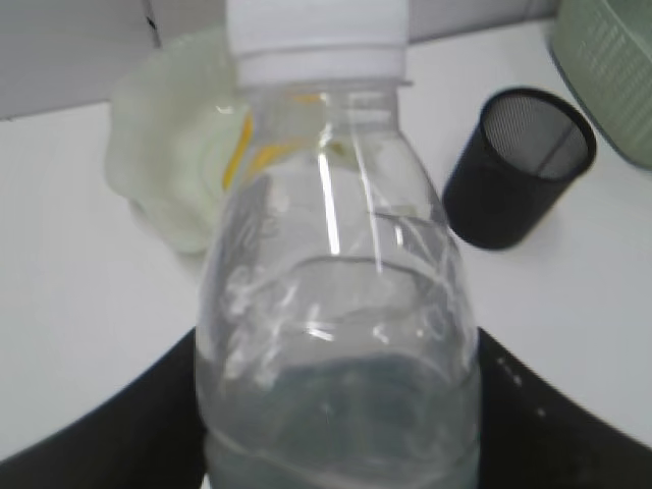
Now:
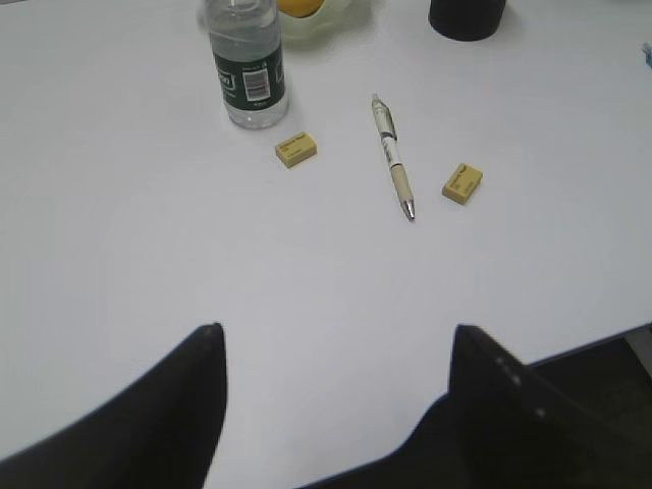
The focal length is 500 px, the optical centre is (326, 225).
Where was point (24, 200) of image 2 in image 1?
out of view
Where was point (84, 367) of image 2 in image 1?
out of view
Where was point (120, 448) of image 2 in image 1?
on the gripper
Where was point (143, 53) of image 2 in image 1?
[49, 264]
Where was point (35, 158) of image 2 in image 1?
out of view
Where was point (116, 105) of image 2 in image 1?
[3, 372]
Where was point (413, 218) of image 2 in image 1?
out of view
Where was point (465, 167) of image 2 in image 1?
out of view
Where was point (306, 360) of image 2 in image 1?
out of view
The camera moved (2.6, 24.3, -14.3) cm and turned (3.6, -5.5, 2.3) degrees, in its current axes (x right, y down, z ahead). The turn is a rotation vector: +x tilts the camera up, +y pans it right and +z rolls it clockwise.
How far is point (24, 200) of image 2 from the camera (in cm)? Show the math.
Match in image 1: out of view, so can't triangulate
Depth by eye ≈ 42.5 cm
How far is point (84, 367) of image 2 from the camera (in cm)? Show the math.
Match in image 1: out of view, so can't triangulate
Depth by eye ≈ 34.3 cm
